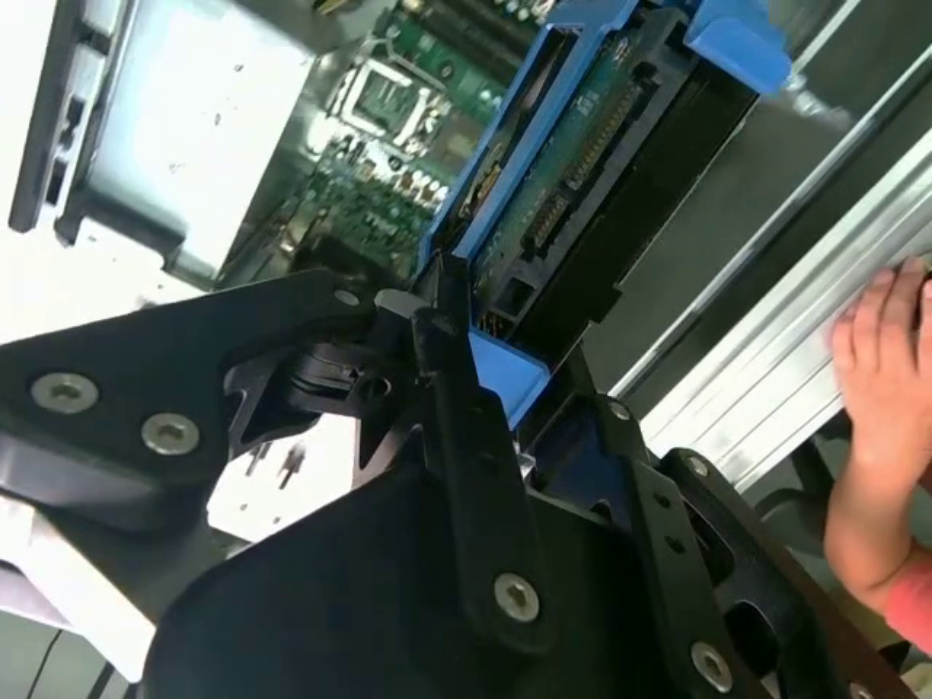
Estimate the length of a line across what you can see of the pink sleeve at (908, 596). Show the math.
Real size ≈ 8.0 cm
Edge pixels: (908, 567), (908, 640)
Size in pixels = 640 − 567 = 73 px
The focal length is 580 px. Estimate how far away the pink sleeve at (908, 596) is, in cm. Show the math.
Depth = focal length × real size ÷ size in pixels = 580 × 8.0 ÷ 73 = 63.6 cm
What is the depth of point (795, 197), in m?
0.290
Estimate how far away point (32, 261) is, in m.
0.313
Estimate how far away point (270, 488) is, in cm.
63.6
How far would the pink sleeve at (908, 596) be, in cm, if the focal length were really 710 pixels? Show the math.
Depth = focal length × real size ÷ size in pixels = 710 × 8.0 ÷ 73 = 77.8 cm
